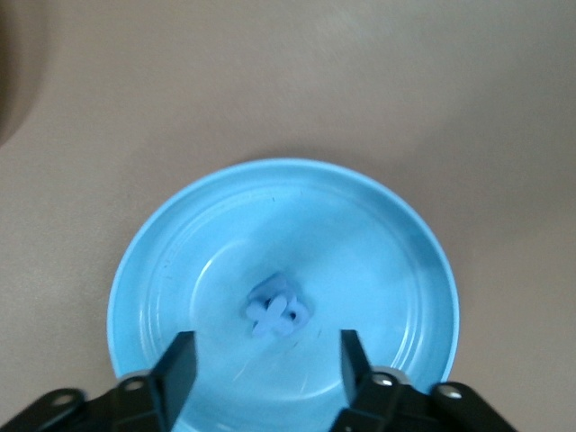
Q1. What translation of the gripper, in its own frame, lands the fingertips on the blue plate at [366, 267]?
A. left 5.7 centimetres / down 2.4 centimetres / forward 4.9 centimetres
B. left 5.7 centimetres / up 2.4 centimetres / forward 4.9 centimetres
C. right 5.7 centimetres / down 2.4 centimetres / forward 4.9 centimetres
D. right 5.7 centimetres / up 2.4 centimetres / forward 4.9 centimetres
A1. D

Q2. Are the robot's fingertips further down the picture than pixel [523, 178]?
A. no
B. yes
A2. B

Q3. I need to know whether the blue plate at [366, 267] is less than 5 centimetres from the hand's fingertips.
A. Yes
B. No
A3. B

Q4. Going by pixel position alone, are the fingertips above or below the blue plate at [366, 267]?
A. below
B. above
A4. A

